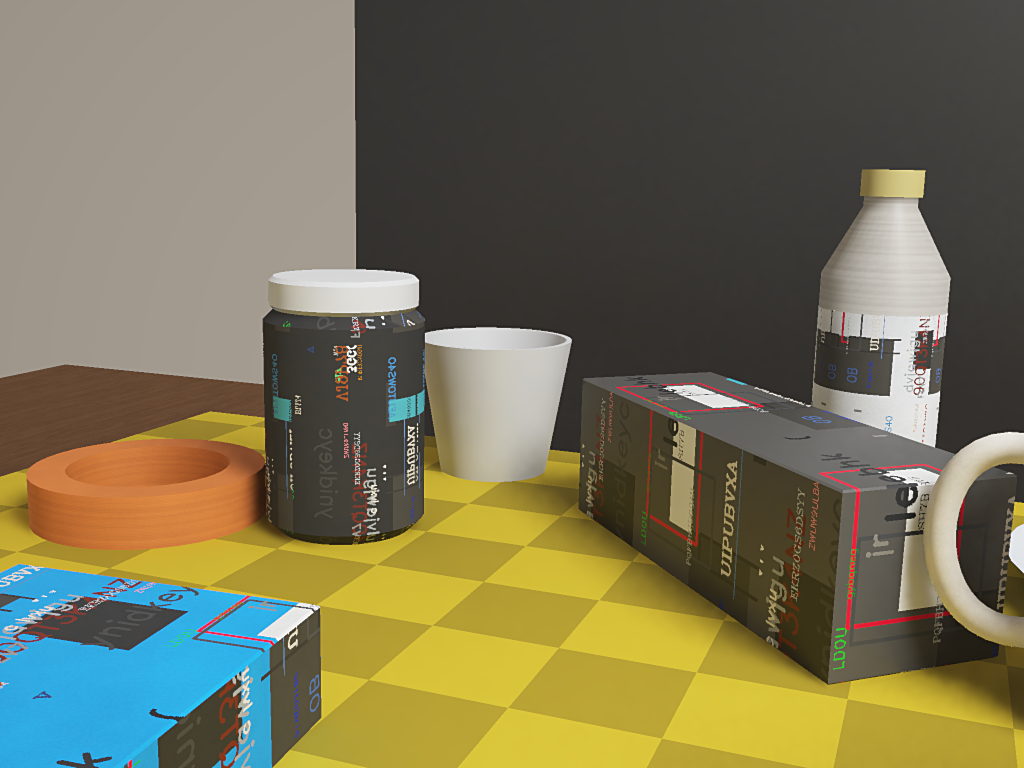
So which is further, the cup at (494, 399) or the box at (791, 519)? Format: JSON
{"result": "cup"}
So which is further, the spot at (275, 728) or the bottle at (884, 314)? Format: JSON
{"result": "bottle at (884, 314)"}
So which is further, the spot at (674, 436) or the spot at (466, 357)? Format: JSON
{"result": "spot at (466, 357)"}
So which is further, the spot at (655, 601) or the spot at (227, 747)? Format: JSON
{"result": "spot at (655, 601)"}
